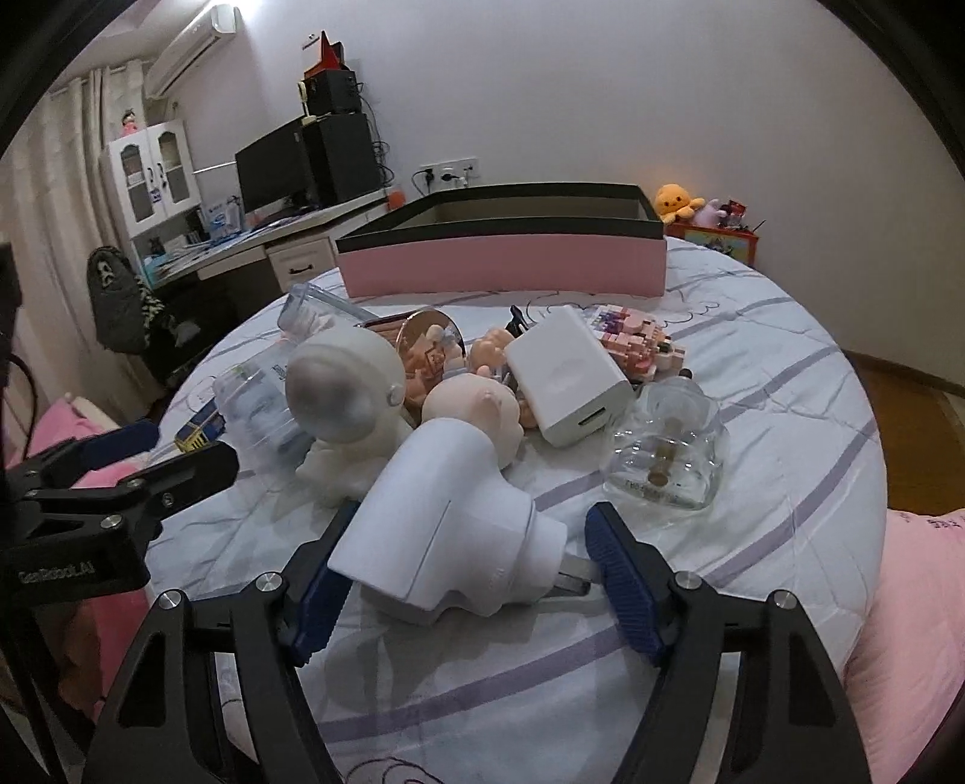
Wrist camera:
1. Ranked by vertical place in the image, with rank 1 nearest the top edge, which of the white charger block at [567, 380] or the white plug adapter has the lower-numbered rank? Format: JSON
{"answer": "the white charger block"}
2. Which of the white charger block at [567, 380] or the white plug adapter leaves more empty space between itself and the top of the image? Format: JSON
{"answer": "the white plug adapter"}
